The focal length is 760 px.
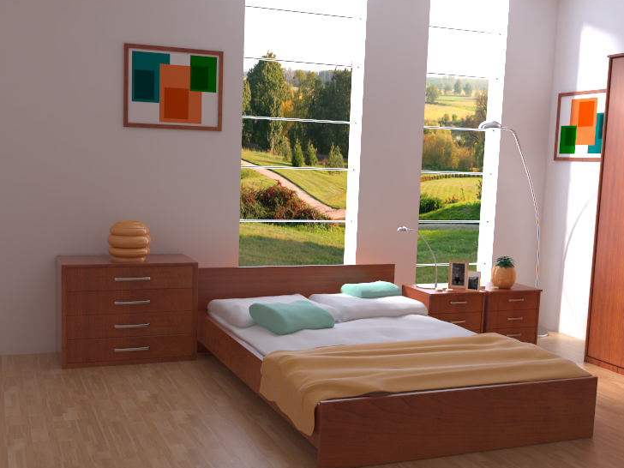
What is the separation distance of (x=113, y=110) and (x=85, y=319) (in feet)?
4.36

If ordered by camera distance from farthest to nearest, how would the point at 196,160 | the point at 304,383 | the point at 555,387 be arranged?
the point at 196,160 → the point at 555,387 → the point at 304,383

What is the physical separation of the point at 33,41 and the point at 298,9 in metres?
3.36

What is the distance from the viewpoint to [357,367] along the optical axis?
3.52m

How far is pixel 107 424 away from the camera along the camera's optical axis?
11.6ft

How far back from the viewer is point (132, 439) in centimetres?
335

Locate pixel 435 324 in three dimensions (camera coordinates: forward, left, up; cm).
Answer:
(459, -74, -54)

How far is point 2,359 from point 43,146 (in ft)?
4.35

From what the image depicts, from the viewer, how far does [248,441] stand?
3.40m

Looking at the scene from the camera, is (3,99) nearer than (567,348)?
Yes

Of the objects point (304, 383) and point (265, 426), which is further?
point (265, 426)

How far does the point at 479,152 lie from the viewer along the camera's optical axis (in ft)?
25.6

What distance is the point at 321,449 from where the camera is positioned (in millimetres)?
3076

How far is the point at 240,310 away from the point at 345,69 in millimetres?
3832

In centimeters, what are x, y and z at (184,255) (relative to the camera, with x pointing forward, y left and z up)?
(494, 83, -14)

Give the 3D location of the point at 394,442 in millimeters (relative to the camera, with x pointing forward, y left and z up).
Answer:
(3210, -350, -884)

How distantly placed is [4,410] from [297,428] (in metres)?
1.51

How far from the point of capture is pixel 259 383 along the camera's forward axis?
12.3 feet

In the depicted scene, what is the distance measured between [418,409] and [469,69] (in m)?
5.19

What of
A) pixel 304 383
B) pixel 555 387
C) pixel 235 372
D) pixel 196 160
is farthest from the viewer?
pixel 196 160

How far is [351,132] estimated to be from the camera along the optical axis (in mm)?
5612

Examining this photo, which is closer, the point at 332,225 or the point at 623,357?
the point at 623,357

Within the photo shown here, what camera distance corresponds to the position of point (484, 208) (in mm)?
6106
